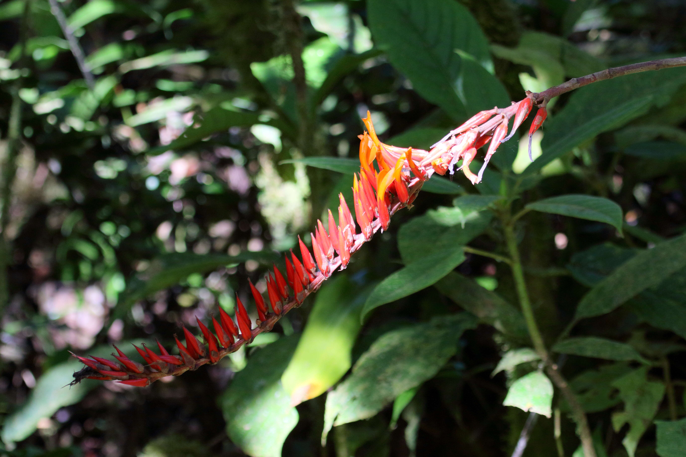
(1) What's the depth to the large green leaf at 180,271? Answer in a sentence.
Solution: The depth of the large green leaf at 180,271 is 78.6 cm.
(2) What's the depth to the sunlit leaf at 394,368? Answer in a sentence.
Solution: The depth of the sunlit leaf at 394,368 is 64.9 cm.
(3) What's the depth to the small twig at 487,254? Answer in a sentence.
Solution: The depth of the small twig at 487,254 is 59.2 cm.
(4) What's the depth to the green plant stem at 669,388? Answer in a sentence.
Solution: The depth of the green plant stem at 669,388 is 69.6 cm.
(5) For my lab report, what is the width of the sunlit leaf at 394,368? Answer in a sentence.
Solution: For the sunlit leaf at 394,368, the width is 5.0 cm.
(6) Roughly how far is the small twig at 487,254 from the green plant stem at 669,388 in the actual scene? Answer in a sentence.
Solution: The actual distance between the small twig at 487,254 and the green plant stem at 669,388 is close to 24.8 cm.
